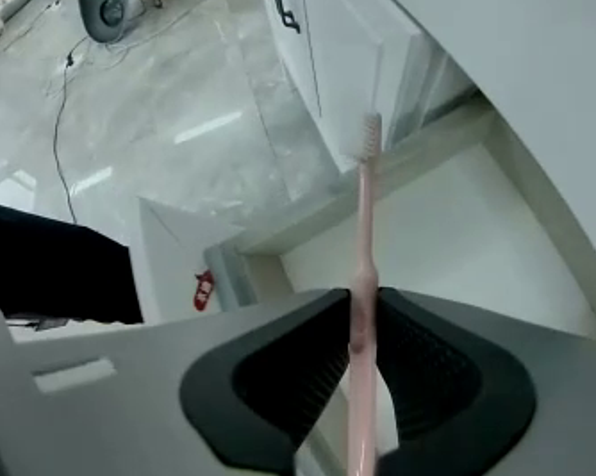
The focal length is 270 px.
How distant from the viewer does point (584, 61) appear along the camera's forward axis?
3.7 cm

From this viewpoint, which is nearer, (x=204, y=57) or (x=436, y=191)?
(x=436, y=191)

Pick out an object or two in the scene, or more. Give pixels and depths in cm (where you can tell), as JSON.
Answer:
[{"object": "thin pink toothbrush", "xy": [364, 250]}, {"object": "open white drawer", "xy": [466, 239], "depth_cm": 19.6}]

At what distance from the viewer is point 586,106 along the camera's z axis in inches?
1.77

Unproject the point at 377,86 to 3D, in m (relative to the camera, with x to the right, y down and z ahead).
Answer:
(0.059, -0.118, 0.181)

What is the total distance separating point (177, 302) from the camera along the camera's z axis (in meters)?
0.152

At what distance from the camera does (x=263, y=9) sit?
98.4cm

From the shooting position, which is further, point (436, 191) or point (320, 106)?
point (320, 106)

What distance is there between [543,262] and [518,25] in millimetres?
203

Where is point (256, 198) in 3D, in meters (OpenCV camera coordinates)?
(-0.124, -0.111, 0.800)

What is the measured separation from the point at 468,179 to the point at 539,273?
0.104 m

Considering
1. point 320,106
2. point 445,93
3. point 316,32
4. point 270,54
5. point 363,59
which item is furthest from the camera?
point 270,54

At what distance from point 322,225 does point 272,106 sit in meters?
0.765

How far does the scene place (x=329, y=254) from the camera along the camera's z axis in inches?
9.02

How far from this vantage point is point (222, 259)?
18.2 centimetres

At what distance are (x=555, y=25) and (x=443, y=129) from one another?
0.120 meters

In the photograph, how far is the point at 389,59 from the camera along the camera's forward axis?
14.1cm

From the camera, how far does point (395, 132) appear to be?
0.194 m
